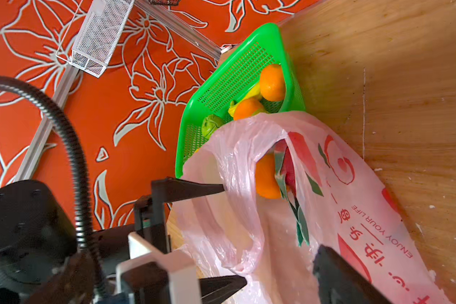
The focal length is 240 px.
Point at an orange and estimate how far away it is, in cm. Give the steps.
Pixel: (272, 81)
Opposite edges: (269, 65), (275, 101)
Size in the image = sqrt((275 - 269)**2 + (101 - 65)**2) = 36 px
Actual size ~ 7.2 cm
Depth = focal length * actual size / size in the image = 240 * 7.2 / 36 = 48.0 cm
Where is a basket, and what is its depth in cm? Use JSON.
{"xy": [260, 51], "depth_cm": 58.0}
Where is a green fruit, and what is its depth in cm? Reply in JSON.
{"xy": [210, 122], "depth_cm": 65.3}
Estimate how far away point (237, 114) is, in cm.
56.5
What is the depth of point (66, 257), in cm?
20.7
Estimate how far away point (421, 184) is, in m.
0.29
